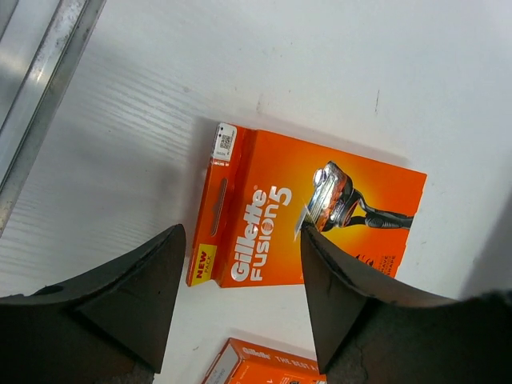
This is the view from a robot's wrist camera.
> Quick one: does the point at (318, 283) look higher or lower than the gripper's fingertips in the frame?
Lower
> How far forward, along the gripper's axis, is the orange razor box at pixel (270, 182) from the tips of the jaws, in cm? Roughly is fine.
5
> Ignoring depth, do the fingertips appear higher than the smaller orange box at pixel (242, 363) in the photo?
Yes
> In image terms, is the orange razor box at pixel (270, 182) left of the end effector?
No
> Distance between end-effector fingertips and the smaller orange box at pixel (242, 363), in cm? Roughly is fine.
13
